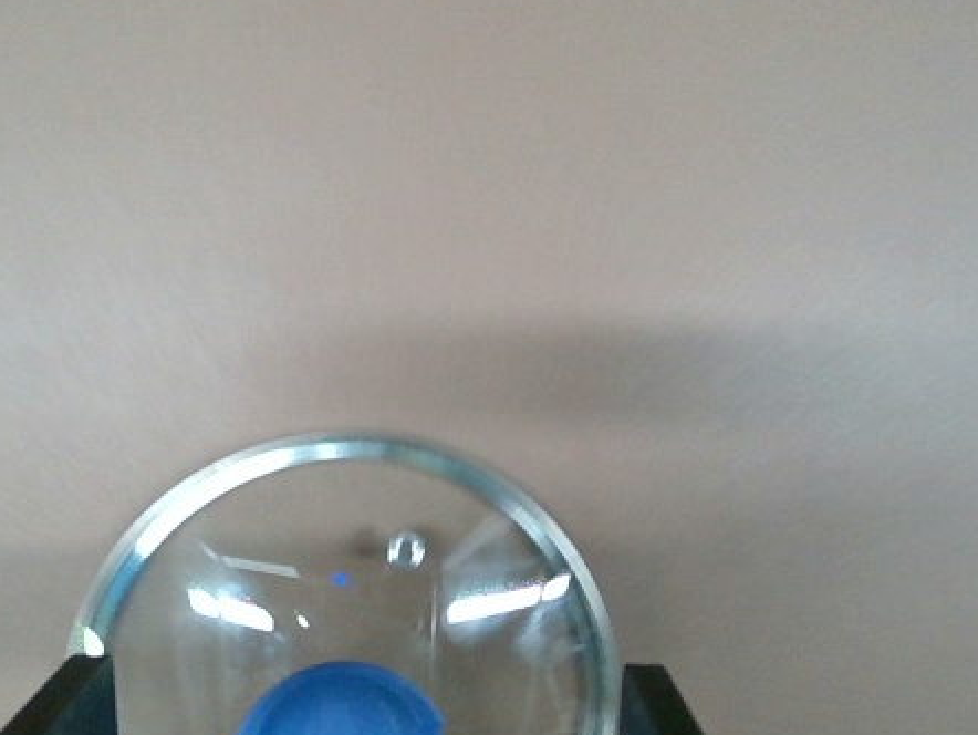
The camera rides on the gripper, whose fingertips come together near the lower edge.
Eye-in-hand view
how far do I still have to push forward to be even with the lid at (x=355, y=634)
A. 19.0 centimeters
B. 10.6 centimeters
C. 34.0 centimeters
B
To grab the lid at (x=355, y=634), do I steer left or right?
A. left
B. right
A
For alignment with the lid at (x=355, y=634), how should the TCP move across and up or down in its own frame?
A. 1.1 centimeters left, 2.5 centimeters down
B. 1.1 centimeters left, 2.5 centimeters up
A
